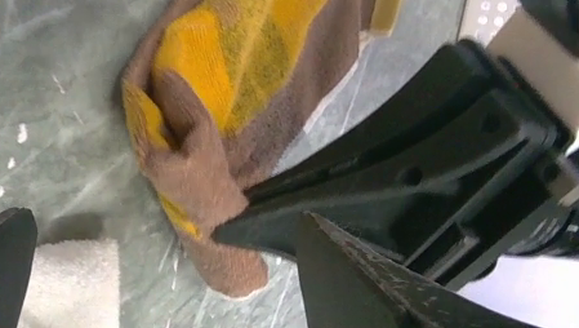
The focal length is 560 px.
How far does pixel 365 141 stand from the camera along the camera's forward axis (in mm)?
236

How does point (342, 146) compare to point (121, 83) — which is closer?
point (121, 83)

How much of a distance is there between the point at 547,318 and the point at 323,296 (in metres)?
0.791

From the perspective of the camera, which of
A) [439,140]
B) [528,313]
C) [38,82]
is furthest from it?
[528,313]

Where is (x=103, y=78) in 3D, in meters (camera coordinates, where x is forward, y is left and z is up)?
(0.208, 0.072, 0.034)

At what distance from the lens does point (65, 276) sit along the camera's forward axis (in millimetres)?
188

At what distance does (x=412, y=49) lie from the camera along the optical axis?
0.526 meters

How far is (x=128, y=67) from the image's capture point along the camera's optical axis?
0.217m

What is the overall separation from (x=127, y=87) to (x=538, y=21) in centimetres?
15.8

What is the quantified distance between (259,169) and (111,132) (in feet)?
0.317

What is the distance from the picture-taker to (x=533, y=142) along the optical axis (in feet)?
0.690

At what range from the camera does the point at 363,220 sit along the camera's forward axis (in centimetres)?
24.1

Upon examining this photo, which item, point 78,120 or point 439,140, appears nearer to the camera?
point 78,120

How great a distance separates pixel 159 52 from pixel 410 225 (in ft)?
0.412

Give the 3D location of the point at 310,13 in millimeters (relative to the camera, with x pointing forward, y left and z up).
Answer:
(296, -10, 78)

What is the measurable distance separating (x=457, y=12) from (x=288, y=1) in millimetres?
398

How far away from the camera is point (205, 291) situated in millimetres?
316

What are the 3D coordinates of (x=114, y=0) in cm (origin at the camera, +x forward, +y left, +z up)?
(20.3, 6.7, 6.2)

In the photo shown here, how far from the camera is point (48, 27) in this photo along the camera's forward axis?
0.590 feet

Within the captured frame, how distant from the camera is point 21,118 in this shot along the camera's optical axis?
179 millimetres

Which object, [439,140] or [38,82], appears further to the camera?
[439,140]

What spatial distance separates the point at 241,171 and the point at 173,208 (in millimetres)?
57

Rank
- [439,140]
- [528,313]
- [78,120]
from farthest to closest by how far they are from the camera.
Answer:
1. [528,313]
2. [439,140]
3. [78,120]
